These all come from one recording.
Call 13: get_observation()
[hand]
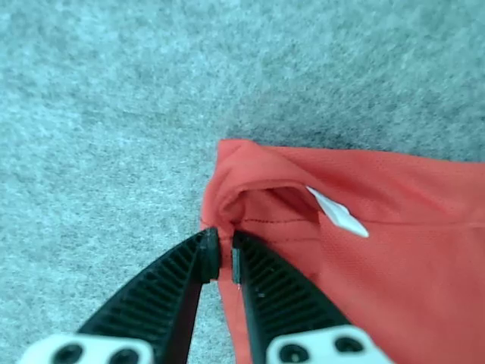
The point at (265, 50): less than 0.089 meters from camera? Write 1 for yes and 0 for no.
0
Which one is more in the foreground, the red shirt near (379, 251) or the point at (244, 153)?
Pretty sure it's the point at (244, 153).
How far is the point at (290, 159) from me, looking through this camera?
About 0.123 meters.
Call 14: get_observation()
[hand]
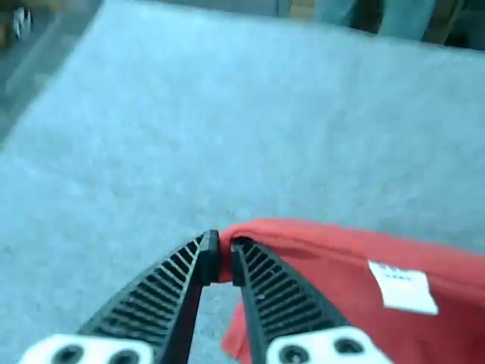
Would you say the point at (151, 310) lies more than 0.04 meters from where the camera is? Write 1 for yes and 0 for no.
1
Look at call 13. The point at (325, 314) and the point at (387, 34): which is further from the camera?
The point at (387, 34) lies farther out.
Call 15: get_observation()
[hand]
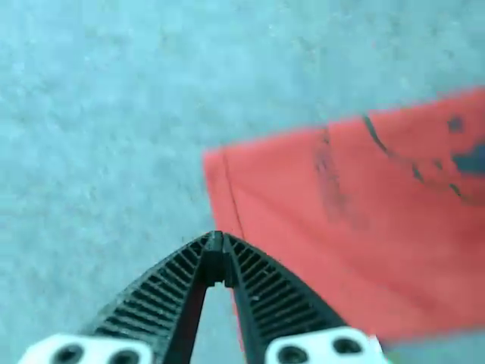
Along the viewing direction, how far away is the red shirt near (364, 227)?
I'd say 0.226 meters.
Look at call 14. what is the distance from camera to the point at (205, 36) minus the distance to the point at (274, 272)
The point at (205, 36) sits 0.411 meters further back.
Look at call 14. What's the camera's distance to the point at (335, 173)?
Around 0.390 meters.
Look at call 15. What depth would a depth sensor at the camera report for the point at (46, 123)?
That's 0.301 meters.
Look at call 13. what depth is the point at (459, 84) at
It's about 0.119 meters away.
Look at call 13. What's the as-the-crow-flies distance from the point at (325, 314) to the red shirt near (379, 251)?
I'd say 0.067 meters.
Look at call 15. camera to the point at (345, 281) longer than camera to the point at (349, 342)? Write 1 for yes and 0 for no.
1
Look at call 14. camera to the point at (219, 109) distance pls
Estimated at 0.454 meters.
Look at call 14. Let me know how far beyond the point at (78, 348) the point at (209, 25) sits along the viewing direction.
About 0.451 meters.
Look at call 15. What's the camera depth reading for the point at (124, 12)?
I'd estimate 0.294 meters.
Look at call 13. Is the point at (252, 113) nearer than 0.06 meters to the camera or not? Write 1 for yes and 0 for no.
0
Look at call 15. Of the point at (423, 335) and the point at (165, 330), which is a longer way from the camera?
The point at (423, 335).
